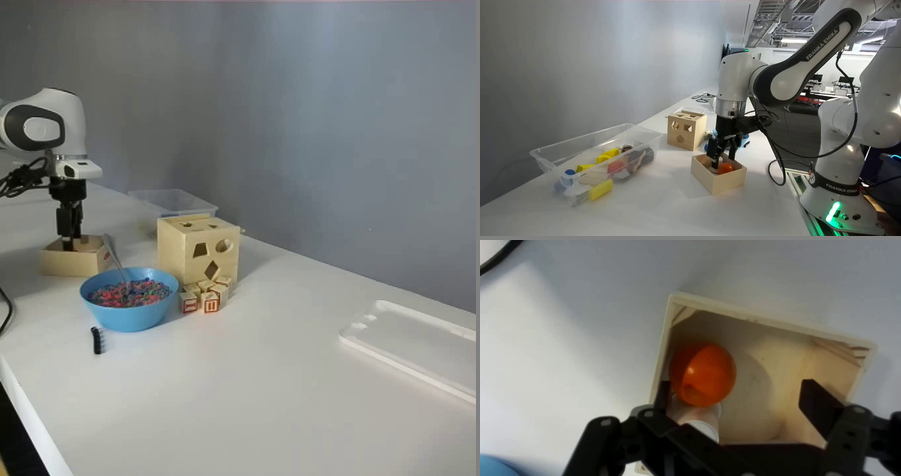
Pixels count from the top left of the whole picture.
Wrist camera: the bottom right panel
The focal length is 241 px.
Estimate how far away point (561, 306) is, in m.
0.20
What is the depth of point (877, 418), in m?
0.12
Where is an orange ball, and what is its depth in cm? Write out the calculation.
Pixel: (706, 376)
Edges: (669, 374), (736, 374)
Apparent size = 736 - 669 = 67 px
True size: about 4.8 cm
Depth = focal length * true size / apparent size = 241 * 4.8 / 67 = 17.3 cm
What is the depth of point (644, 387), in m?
0.22
